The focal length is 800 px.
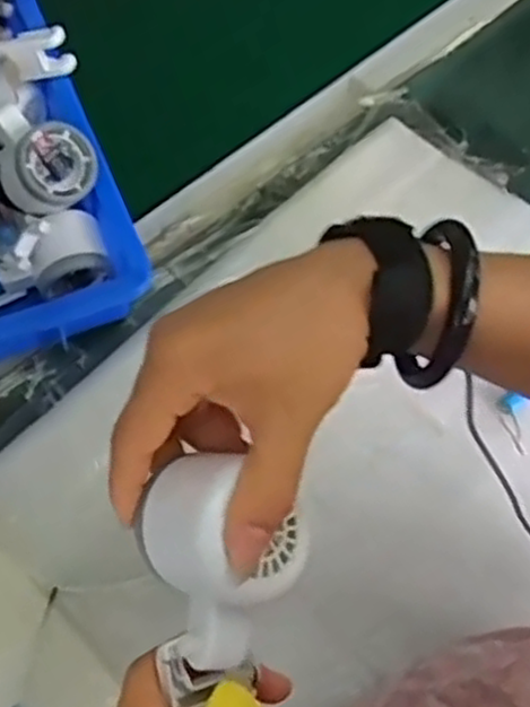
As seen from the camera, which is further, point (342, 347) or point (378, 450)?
point (378, 450)

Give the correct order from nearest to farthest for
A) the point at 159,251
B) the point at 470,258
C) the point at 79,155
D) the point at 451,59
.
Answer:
1. the point at 470,258
2. the point at 79,155
3. the point at 159,251
4. the point at 451,59

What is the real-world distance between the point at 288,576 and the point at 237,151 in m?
0.48

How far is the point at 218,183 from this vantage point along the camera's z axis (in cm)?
68.5

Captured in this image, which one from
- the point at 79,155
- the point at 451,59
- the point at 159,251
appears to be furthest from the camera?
the point at 451,59

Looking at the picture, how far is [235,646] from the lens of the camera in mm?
311

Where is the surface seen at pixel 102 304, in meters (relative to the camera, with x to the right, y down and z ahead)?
(-0.119, -0.036, 0.571)

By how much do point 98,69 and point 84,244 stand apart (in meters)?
0.27

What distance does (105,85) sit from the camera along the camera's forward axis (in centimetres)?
75.9

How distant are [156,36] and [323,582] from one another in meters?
0.50

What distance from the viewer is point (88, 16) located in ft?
2.42

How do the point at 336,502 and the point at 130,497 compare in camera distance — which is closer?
the point at 130,497

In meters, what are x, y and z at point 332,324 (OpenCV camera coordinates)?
(0.025, -0.011, 0.304)

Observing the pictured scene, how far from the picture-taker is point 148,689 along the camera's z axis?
31.2 centimetres

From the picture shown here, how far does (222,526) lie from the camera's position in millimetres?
290

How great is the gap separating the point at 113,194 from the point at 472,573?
1.218 ft

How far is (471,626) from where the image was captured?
0.56 m

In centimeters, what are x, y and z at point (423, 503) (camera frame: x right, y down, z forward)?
(11.1, 10.7, 58.4)

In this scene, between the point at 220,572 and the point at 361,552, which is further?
the point at 361,552

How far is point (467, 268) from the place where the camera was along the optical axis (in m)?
0.32

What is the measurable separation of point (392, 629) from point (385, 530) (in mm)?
67

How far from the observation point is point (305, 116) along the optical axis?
2.284 ft

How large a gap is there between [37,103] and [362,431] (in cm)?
36.5
